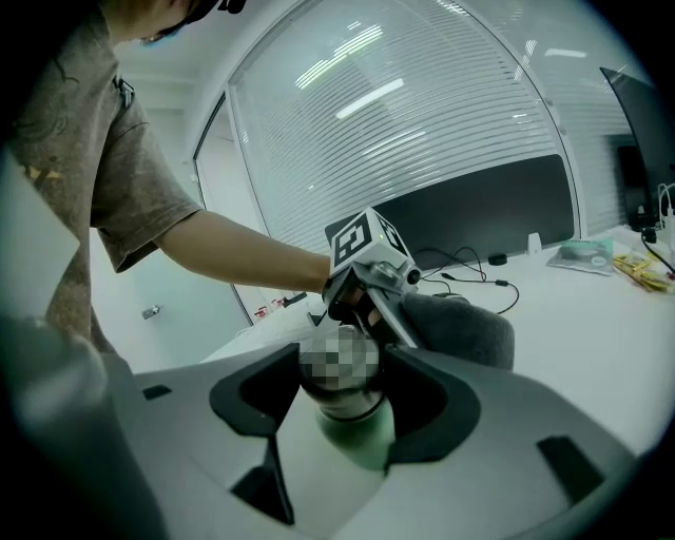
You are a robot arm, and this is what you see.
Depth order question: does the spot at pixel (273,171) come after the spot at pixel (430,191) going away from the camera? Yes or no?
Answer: yes
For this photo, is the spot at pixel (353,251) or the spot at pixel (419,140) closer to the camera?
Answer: the spot at pixel (353,251)
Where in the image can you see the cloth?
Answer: (456,328)
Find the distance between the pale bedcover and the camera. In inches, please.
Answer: pale bedcover not found
